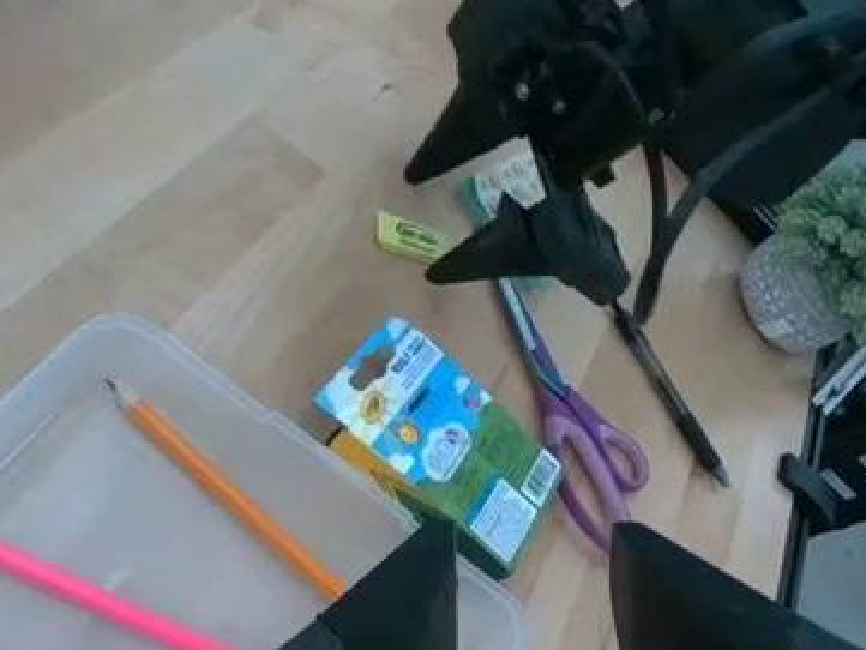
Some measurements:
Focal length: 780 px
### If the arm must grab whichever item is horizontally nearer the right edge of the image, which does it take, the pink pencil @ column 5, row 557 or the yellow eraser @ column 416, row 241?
The yellow eraser.

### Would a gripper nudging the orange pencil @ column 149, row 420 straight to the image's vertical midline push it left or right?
Right.

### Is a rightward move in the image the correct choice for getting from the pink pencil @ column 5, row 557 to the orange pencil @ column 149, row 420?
Yes.

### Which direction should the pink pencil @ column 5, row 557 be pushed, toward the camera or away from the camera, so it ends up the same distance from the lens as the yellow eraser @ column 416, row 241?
Away from the camera.

